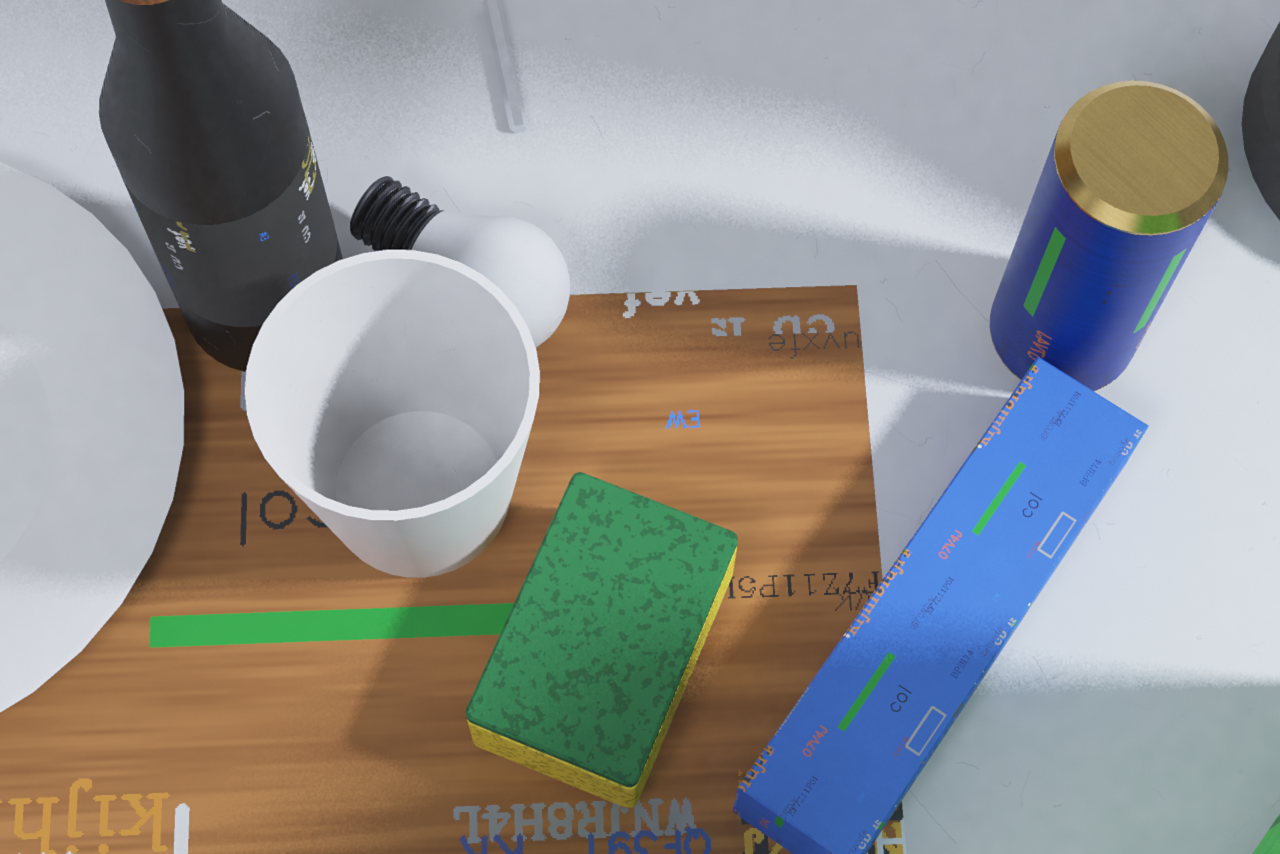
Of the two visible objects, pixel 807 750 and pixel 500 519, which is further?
pixel 500 519

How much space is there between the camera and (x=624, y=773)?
0.682m

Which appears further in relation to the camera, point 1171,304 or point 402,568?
point 1171,304

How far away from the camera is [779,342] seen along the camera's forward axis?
78.0 centimetres

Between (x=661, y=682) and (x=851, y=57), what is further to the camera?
(x=851, y=57)

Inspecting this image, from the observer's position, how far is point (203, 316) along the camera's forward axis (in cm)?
73.7

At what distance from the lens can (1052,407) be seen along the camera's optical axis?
0.730 m

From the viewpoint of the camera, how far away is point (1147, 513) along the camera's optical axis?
0.757 metres

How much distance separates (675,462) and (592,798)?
122 millimetres

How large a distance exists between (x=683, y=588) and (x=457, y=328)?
0.112 metres

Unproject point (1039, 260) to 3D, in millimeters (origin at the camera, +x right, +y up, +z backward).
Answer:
(129, 54, -701)

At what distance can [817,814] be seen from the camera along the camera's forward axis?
678mm

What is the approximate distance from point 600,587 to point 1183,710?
0.663 feet

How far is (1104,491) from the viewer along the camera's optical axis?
72.0 cm

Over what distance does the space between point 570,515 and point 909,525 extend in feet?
0.405

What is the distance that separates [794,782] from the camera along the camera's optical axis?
682 mm

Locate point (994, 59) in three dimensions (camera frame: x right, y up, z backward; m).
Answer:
(0.135, 0.140, -0.825)
